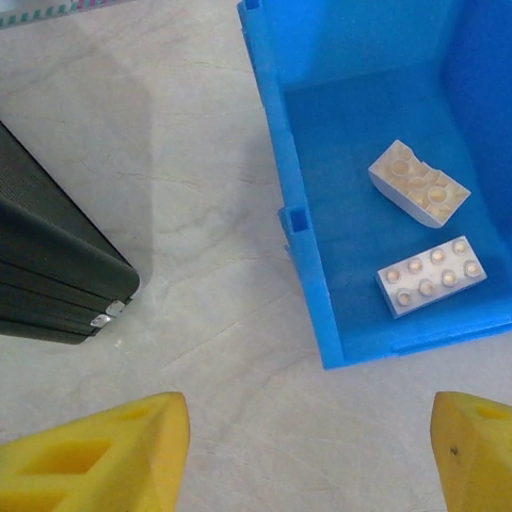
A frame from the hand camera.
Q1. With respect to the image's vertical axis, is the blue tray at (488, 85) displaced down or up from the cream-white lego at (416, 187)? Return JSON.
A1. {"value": "up"}

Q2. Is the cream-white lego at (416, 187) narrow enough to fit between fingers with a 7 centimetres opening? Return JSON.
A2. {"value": true}

